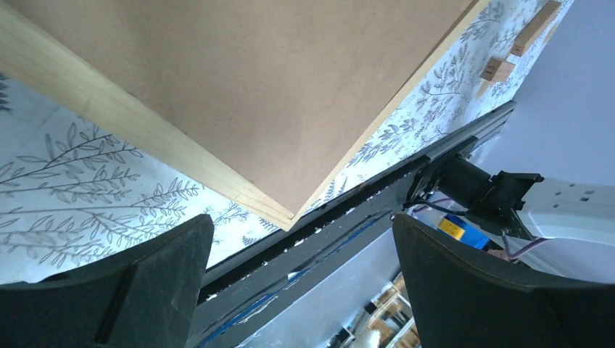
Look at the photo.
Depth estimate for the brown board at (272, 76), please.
~13.6 cm
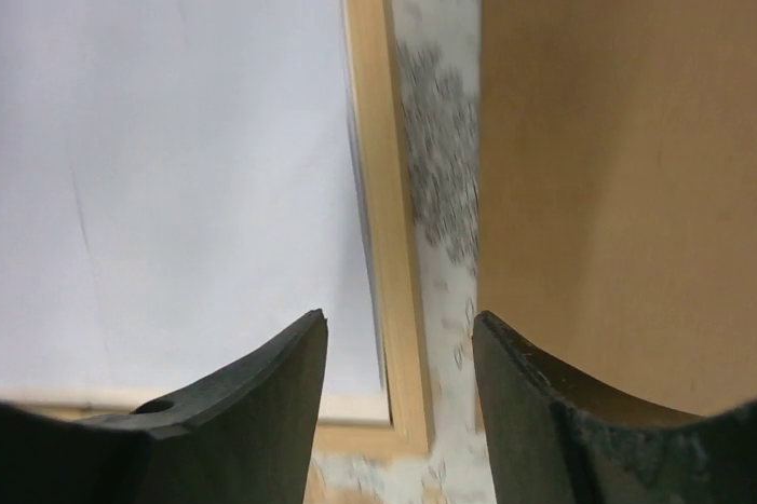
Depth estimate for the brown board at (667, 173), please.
~17.9 cm
